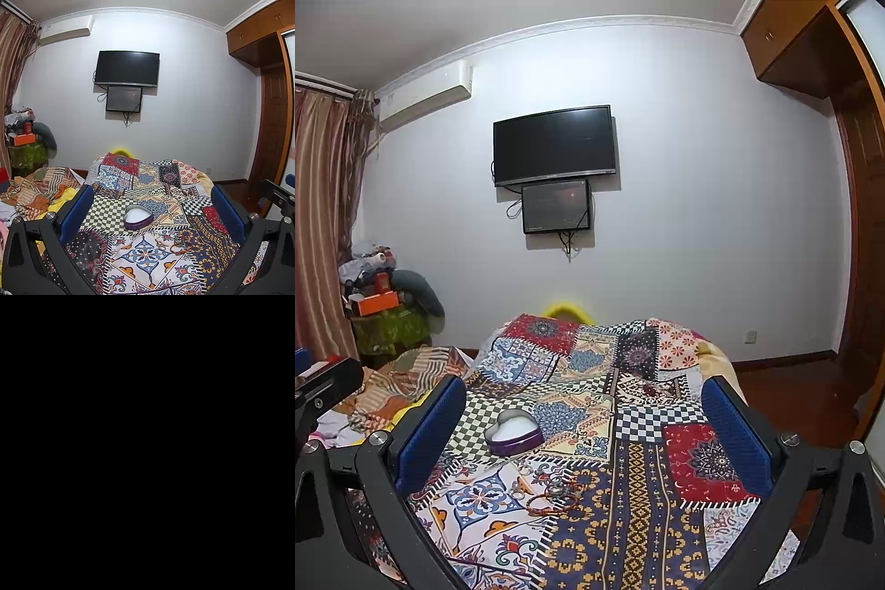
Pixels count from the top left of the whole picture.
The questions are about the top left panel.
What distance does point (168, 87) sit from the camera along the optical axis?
1552 mm

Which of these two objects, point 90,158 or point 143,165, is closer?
point 143,165

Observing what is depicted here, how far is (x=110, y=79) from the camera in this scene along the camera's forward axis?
1.41m

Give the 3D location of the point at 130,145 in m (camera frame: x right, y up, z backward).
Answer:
(-0.207, 0.023, -1.679)

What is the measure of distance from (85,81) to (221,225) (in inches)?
71.45

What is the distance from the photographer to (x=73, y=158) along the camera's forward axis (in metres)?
1.64

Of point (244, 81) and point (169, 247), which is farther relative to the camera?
point (244, 81)

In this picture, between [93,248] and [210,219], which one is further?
[210,219]

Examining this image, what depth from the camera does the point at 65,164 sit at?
164.8cm

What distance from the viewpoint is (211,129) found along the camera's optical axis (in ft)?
5.65

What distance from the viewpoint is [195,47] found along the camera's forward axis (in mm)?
1440

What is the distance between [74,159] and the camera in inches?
64.79

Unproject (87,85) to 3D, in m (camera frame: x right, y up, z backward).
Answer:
(-0.736, 0.750, -1.453)

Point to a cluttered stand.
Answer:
[27, 145]

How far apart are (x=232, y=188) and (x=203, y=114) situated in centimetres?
125.7

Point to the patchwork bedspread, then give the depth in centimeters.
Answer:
[115, 256], 26.5 centimeters

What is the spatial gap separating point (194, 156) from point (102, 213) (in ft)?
5.19

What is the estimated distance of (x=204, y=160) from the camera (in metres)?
1.83

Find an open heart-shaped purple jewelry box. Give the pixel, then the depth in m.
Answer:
[138,217], 0.425 m

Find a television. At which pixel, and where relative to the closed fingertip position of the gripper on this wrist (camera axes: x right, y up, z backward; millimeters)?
(126,68), offset (-244, 929, -1263)

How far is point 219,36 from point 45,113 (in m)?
2.75
